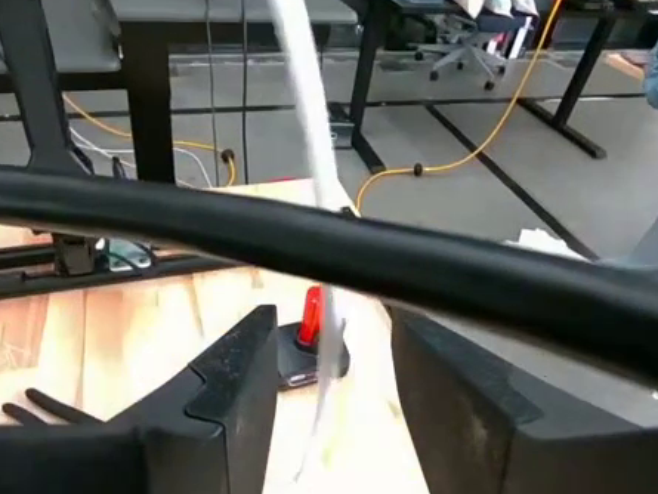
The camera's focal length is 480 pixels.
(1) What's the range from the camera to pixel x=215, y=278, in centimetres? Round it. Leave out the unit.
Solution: 61
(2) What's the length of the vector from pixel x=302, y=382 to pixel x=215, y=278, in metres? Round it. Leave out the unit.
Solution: 0.19
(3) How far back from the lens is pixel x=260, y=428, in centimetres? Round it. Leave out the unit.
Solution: 8
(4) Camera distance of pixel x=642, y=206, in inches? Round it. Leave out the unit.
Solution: 96
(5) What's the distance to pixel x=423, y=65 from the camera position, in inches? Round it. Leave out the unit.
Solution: 142
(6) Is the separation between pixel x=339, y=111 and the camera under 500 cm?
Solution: Yes
